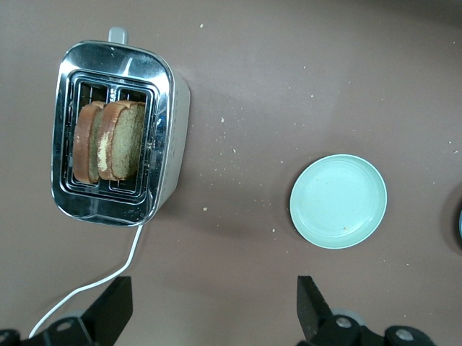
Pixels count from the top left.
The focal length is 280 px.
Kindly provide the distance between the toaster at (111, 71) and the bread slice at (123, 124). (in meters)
Around 0.073 metres, point to point.
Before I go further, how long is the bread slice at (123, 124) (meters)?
Maybe 0.101 metres.
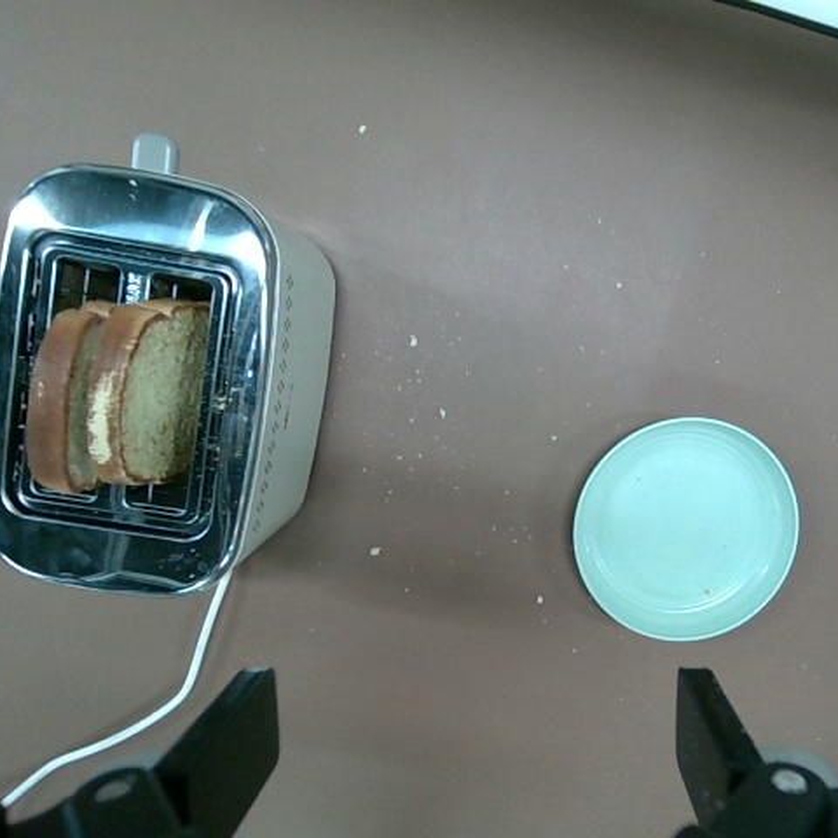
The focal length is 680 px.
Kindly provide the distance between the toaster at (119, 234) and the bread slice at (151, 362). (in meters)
Around 0.078 metres, point to point.
